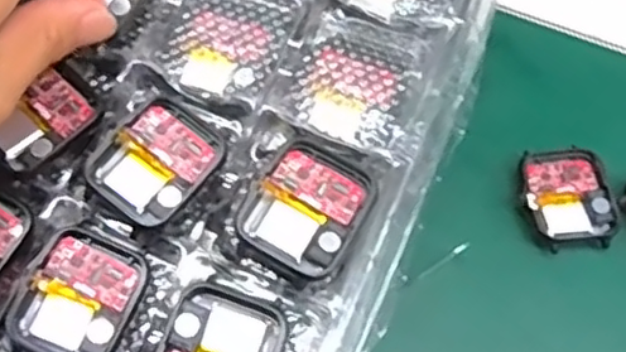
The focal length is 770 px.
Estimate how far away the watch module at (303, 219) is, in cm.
25.9
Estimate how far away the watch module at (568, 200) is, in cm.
33.9
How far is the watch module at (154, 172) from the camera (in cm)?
26.8
